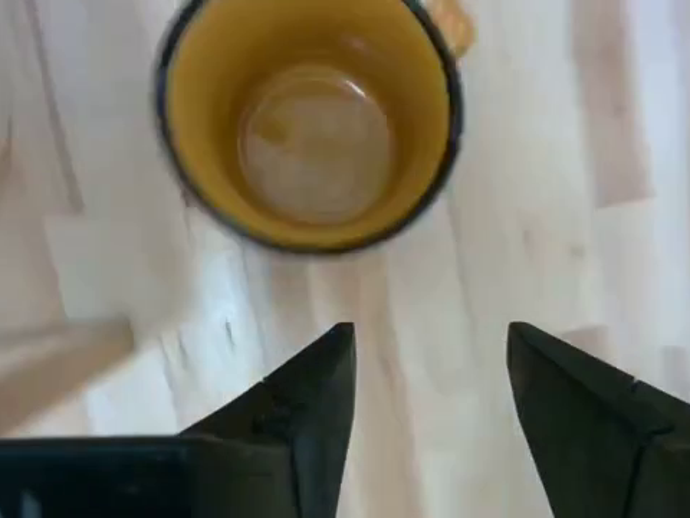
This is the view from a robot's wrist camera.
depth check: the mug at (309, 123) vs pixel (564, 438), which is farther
mug at (309, 123)
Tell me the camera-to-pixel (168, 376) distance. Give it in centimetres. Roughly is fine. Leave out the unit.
27
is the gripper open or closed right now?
it's open
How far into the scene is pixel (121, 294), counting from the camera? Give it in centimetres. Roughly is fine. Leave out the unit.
27
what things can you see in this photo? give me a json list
["mug", "wooden surface", "black gripper fingers", "blurry wooden piece", "small orange-tan thing"]
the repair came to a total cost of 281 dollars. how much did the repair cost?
the repair cost 281 dollars.
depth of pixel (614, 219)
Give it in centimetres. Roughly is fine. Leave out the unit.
28
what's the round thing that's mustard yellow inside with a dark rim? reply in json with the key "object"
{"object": "mug"}
